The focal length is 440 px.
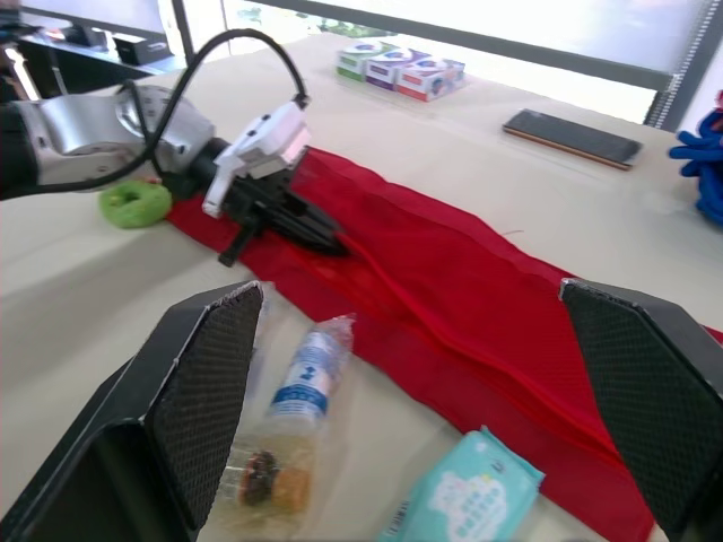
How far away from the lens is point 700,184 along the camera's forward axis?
39.9 centimetres

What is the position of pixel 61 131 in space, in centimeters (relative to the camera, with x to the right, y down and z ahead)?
(-20.4, -9.5, 29.3)

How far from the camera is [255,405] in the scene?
273 millimetres

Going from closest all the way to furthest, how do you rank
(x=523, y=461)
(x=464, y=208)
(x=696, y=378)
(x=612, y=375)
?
(x=696, y=378) < (x=612, y=375) < (x=523, y=461) < (x=464, y=208)

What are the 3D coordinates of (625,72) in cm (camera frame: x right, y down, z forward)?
(42.3, -32.3, 70.2)

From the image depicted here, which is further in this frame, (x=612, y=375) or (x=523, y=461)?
(x=523, y=461)

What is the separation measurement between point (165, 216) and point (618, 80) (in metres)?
0.725

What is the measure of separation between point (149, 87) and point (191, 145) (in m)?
0.053

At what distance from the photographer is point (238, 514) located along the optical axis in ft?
0.740

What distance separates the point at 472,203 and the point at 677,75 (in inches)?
19.25

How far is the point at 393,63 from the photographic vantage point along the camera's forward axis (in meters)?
0.634

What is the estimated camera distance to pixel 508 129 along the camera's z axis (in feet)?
1.798

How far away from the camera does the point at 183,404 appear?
0.210ft

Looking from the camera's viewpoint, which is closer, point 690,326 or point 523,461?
point 690,326

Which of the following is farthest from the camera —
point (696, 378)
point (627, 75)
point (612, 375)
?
point (627, 75)

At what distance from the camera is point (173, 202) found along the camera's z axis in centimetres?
41.7

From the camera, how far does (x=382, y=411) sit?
27.3 centimetres

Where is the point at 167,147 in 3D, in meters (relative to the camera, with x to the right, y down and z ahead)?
(-0.145, -0.092, 0.322)

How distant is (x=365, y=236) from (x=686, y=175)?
0.314 metres

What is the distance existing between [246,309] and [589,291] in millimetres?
71

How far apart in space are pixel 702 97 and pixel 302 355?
729mm

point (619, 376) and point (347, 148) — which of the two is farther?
point (347, 148)

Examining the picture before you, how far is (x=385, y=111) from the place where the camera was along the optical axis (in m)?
0.591
